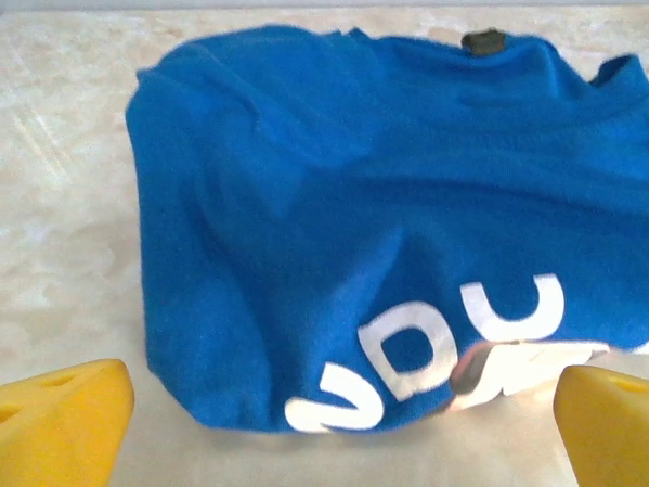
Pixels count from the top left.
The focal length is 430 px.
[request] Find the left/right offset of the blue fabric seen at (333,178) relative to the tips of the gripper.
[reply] Probably 0.004 meters left.
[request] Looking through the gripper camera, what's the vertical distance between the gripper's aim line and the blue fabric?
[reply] The blue fabric is 0.021 meters up.
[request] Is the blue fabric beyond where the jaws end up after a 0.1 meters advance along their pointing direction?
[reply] No.
